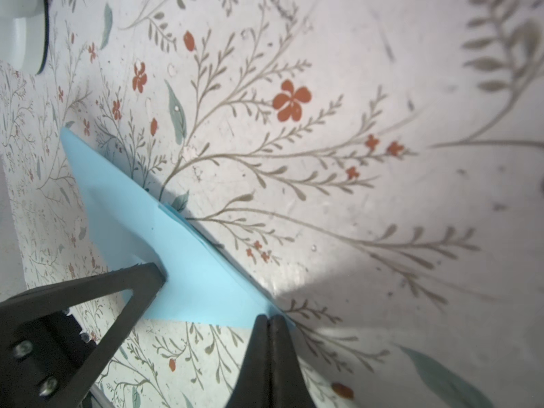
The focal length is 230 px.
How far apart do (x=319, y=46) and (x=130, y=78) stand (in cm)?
12.4

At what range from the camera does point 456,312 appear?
0.202 ft

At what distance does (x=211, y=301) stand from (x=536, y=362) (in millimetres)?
116

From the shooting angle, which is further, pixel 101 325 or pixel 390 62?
pixel 101 325

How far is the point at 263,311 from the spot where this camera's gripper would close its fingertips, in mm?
8

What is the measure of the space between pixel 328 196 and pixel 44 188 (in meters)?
0.38

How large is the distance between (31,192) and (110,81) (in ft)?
1.05

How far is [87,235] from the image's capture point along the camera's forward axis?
221mm

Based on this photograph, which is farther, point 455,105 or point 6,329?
point 6,329

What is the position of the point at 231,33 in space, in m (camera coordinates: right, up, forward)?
(-0.016, 0.064, 0.090)

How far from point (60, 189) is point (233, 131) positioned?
0.27 m

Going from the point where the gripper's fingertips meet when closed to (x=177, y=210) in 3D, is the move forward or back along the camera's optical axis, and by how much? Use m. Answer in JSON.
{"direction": "forward", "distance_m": 0.034}

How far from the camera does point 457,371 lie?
0.209 feet

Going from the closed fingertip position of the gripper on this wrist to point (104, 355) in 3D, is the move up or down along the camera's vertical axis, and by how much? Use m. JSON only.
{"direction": "down", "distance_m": 0.028}

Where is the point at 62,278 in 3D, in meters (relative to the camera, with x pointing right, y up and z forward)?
(-0.274, -0.091, 0.300)

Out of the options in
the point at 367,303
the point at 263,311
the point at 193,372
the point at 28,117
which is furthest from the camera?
the point at 28,117

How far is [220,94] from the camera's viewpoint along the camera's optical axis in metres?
0.10

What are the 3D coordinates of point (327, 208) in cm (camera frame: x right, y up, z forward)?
(1.9, -0.1, 7.8)

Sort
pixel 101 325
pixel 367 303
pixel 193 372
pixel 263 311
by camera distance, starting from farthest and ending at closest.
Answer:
pixel 101 325 → pixel 193 372 → pixel 263 311 → pixel 367 303

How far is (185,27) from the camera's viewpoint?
0.10 metres

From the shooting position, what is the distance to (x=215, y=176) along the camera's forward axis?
10.7cm

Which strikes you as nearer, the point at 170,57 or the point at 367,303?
the point at 367,303

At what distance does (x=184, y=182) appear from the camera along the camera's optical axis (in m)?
0.12

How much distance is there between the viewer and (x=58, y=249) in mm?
295

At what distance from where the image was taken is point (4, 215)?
19.89 inches

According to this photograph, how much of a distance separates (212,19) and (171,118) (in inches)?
1.93

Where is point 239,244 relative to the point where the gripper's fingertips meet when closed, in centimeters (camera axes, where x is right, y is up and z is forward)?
(-1.4, 3.1, 0.9)
